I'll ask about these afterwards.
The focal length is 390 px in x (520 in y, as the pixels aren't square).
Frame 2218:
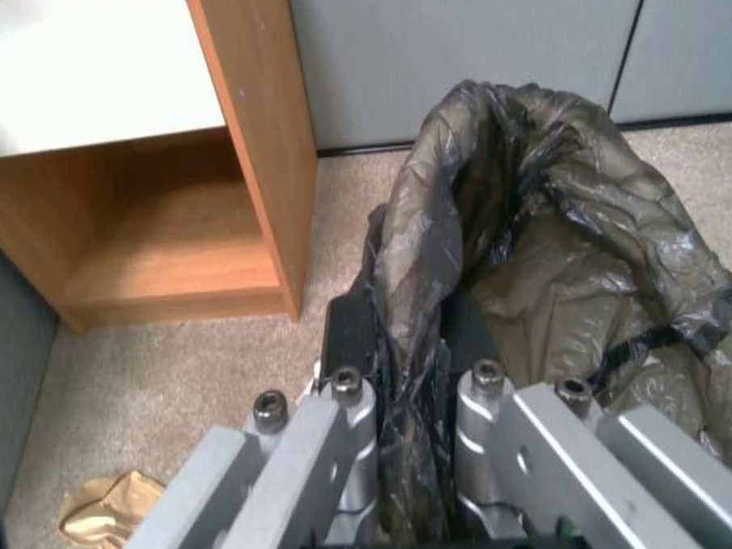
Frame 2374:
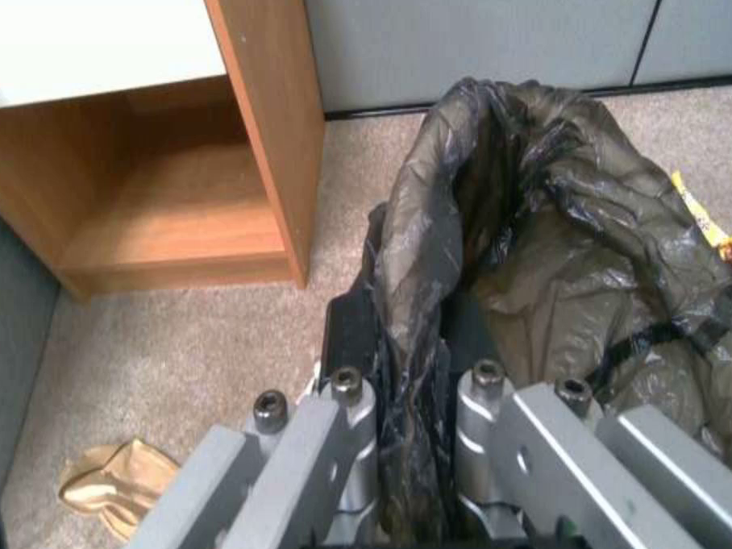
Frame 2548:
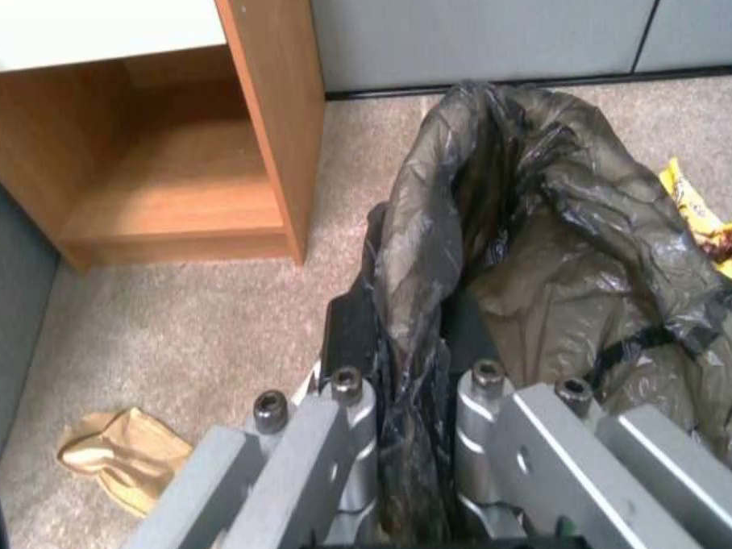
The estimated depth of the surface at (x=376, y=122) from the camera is 30.2 inches.
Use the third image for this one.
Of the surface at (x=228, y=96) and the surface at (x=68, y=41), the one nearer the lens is the surface at (x=68, y=41).
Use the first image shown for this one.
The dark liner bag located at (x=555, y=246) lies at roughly 8.0 inches from the camera.
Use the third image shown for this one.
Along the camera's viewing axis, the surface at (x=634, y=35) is 26.6 inches out.
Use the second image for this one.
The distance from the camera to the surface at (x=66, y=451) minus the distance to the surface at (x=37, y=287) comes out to -3.5 inches.
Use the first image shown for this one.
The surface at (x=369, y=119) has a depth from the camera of 31.1 inches.
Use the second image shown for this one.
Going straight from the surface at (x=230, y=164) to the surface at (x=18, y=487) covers 17.9 inches.
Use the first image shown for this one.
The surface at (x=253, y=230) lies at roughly 26.2 inches from the camera.
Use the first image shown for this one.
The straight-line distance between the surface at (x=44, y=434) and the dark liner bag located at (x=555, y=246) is 28.8 inches.
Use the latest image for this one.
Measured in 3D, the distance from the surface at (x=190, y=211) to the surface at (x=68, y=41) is 9.3 inches.
